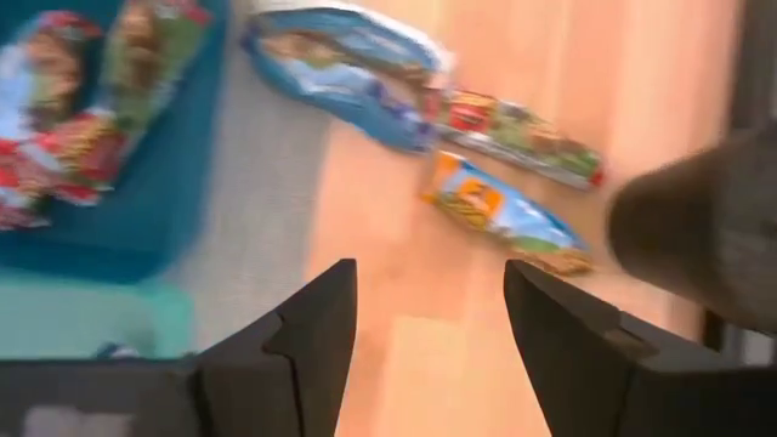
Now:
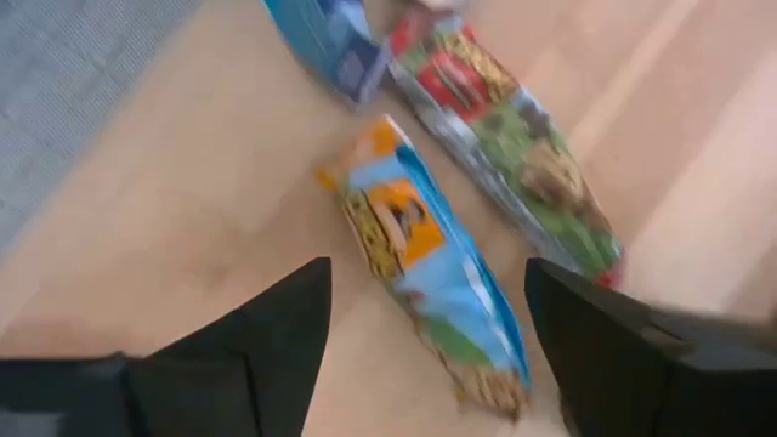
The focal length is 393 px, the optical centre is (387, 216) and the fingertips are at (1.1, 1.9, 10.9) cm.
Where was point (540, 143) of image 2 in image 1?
[526, 123]
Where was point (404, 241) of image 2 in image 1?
[485, 205]
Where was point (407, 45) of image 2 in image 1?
[435, 112]
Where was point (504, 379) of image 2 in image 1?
[571, 252]
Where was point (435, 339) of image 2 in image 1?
[523, 247]
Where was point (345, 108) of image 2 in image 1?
[418, 158]
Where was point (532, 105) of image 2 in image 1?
[512, 106]
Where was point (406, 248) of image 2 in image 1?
[487, 208]
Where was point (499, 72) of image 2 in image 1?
[485, 98]
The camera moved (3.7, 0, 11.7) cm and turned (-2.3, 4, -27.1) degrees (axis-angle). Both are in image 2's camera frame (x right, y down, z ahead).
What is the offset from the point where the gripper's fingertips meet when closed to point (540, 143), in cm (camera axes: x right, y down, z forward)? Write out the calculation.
In image 1: (526, 123)
Lens distortion: small
Corrected for the turn = (526, 123) rotated by (2.3, -4, 27.1) degrees = (528, 176)
Shift in y = 176 - 143 = 33 px
Pixels from centre = 176 - 216 = -40 px
Depth = (focal length · move down - pixels from centre · move ahead) / shift = (393 · 0 - (-40) · 11.7) / 33 = (0 - (-468)) / 33 = 468 / 33 = 14.2 cm
Right of the camera = (x - centre x) · depth / focal length = (540 - 387) · 14.2 / 393 = 5.5 cm
Down from the camera = (y - centre y) · depth / focal length = (143 - 216) · 14.2 / 393 = -2.6 cm
From the fingertips = (right, down, depth) - fingertips = (5.5, -2.6, 14.2) - (1.1, 1.9, 10.9) = (4.4, -4.5, 3.3) cm
Between the fingers? no
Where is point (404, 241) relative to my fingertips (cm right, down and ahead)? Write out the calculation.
In image 1: (485, 205)
Lens distortion: small
Corrected for the turn = (485, 205) rotated by (2.3, -4, 27.1) degrees = (455, 229)
Shift in x = 455 - 404 = 51 px
Pixels from centre = 455 - 387 = 68 px
Depth = (focal length · move right - pixels from centre · move ahead) / shift = (393 · 3.7 - 68 · 11.7) / 51 = (1454.1 - 795.6) / 51 = 658.5 / 51 = 12.9 cm
Right of the camera = (x - centre x) · depth / focal length = (404 - 387) · 12.9 / 393 = 0.6 cm
Down from the camera = (y - centre y) · depth / focal length = (241 - 216) · 12.9 / 393 = 0.8 cm
From the fingertips = (right, down, depth) - fingertips = (0.6, 0.8, 12.9) - (1.1, 1.9, 10.9) = (-0.5, -1.1, 2.0) cm
Between the fingers? no
